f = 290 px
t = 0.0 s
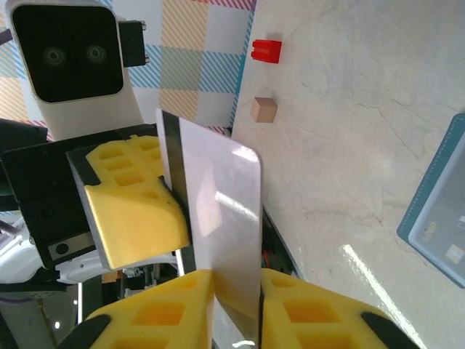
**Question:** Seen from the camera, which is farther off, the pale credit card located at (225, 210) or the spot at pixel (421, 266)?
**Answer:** spot at pixel (421, 266)

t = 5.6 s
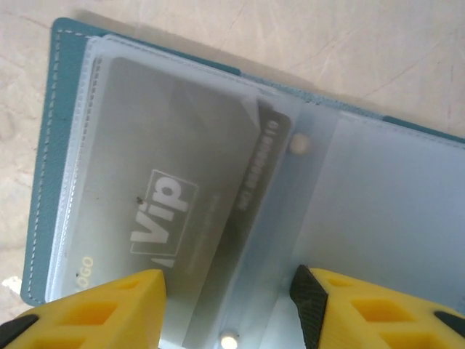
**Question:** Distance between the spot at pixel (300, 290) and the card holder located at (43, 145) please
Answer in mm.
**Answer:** 96

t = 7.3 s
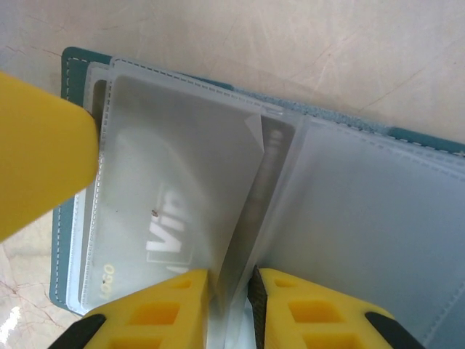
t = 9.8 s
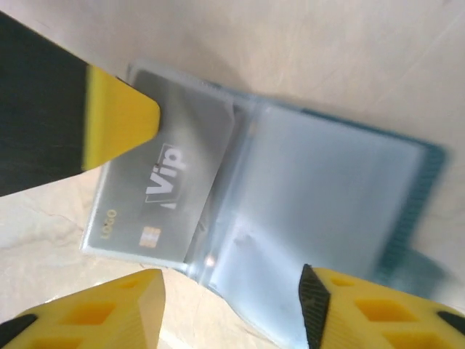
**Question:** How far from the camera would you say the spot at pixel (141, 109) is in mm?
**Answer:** 112

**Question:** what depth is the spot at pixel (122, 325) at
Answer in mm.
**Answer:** 60

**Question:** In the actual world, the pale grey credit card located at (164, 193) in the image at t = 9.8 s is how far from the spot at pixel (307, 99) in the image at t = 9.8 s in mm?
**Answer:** 80

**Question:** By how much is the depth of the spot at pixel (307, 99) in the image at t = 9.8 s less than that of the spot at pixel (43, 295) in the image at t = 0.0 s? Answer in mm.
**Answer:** 300

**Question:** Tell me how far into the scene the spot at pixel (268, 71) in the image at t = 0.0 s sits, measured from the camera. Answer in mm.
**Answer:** 470

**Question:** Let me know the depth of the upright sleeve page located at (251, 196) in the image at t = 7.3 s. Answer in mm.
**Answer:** 80

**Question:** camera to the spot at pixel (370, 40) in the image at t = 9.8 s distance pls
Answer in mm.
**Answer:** 116

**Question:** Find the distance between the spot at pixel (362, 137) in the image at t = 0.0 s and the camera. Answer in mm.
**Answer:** 277

